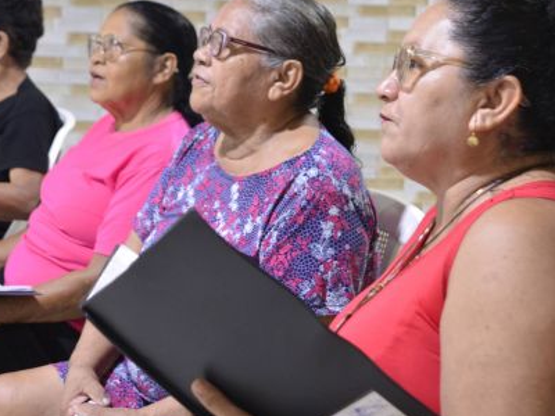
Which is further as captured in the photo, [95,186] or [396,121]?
[95,186]

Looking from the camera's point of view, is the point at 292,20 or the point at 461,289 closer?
the point at 461,289

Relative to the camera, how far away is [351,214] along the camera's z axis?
1.85 metres

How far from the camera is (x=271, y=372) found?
1.15 metres

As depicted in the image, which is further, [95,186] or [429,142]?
[95,186]

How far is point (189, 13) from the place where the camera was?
15.3 feet

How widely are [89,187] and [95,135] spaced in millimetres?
186

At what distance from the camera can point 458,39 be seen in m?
1.30

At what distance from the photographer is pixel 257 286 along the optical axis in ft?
3.71

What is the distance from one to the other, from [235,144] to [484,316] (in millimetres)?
1001

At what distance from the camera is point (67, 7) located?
4.61 m

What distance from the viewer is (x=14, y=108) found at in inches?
113

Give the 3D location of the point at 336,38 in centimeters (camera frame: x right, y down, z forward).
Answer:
(11, -31, 208)

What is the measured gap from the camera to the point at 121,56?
243cm

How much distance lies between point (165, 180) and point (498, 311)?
3.66ft

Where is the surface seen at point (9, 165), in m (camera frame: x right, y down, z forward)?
(-0.67, -0.11, 2.80)

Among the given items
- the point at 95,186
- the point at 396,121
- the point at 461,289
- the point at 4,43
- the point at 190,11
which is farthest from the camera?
the point at 190,11

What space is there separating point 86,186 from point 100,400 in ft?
2.07

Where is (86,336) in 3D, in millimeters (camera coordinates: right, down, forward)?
(-345, 232, 2015)

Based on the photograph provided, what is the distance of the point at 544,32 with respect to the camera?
1.28 m

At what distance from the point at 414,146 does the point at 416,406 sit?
1.16ft

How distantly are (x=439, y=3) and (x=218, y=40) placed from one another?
731 mm

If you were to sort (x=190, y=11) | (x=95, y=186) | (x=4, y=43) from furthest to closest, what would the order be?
(x=190, y=11) → (x=4, y=43) → (x=95, y=186)
